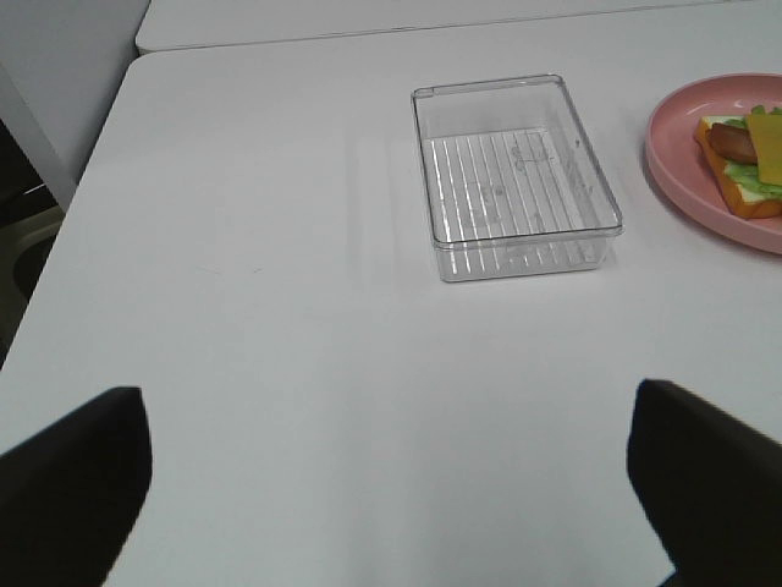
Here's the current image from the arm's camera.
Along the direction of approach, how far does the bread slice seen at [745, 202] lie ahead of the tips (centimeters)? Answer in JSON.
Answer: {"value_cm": 33.5}
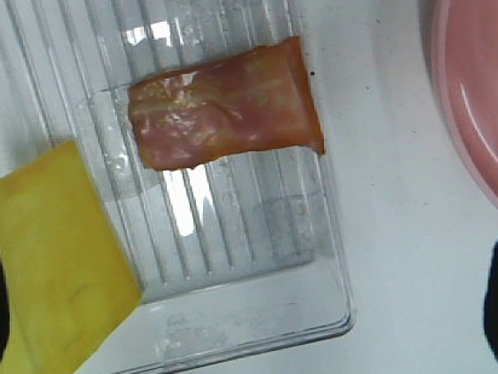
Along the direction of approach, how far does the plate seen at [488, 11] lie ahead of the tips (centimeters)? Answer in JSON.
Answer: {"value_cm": 16.1}
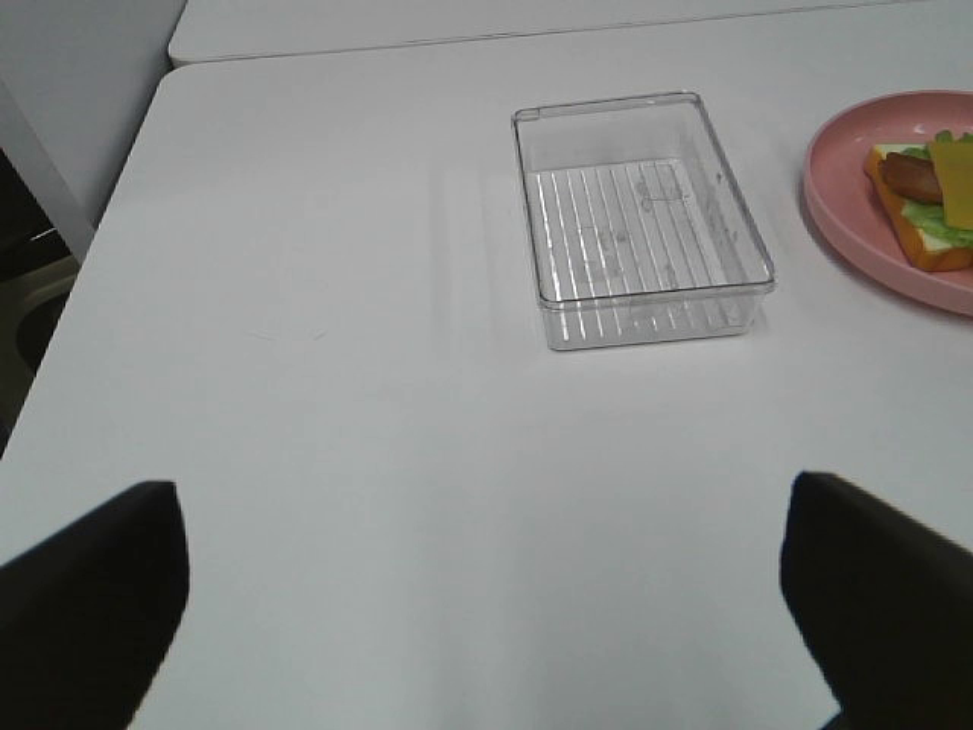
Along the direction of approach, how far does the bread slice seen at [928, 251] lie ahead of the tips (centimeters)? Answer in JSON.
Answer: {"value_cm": 33.4}
